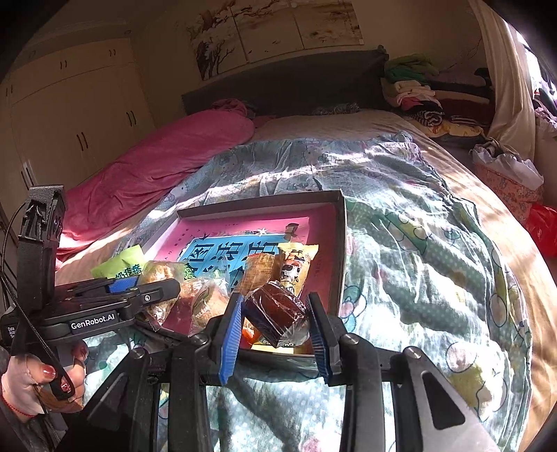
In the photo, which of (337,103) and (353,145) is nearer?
(353,145)

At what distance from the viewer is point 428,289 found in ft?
0.515

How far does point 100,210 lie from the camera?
528 mm

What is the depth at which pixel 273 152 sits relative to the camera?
1.841 feet

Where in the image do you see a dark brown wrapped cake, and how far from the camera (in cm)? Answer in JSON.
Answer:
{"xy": [274, 314], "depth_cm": 10.8}

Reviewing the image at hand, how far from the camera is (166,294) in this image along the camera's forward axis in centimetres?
16.6

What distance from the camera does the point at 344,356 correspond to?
0.069 m

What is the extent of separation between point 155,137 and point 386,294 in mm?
939

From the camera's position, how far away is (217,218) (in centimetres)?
36.2

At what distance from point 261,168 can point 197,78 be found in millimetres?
2332

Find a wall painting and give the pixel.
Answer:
(274, 31)

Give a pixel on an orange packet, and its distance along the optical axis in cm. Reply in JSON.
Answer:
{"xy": [296, 264], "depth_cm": 18.3}

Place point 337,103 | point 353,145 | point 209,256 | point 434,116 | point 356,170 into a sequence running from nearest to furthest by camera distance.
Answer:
point 209,256, point 356,170, point 353,145, point 434,116, point 337,103

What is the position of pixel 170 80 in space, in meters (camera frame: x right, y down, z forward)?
(-1.335, -2.062, 1.863)

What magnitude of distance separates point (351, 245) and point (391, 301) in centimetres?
8.4

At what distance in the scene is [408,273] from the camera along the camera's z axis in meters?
0.178

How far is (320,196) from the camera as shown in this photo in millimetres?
291

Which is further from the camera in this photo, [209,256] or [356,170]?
[356,170]

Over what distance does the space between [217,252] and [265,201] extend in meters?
0.106

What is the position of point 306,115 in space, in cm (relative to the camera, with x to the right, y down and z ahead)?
(26.8, -112.5, 162.8)
